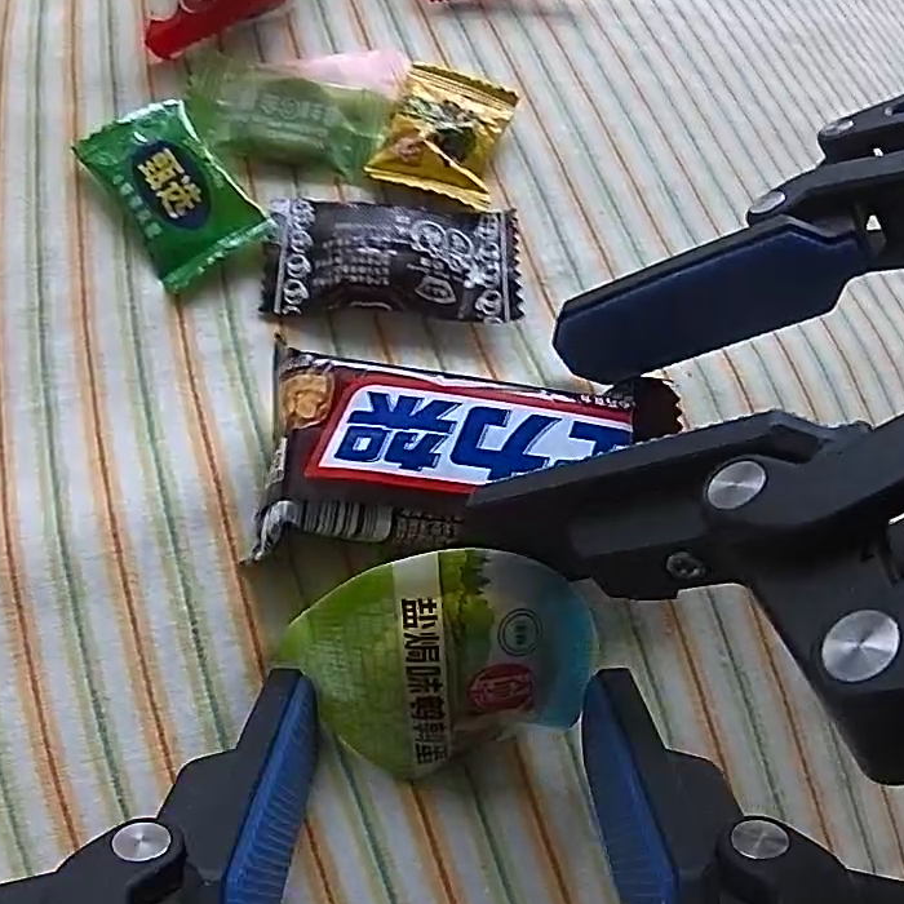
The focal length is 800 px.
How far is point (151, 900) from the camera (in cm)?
6.9
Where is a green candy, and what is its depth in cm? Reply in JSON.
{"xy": [153, 160], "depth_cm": 14.6}
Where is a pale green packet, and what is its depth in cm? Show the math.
Pixel: (447, 650)
Endpoints: (409, 557), (472, 744)
Apparent size = √((472 - 409)² + (744 - 557)²) = 197 px
Physical size ≈ 3.0 cm
Depth = focal length × physical size / apparent size = 800 × 3.0 / 197 = 12.2 cm
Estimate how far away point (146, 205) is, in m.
0.145
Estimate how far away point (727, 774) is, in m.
0.136
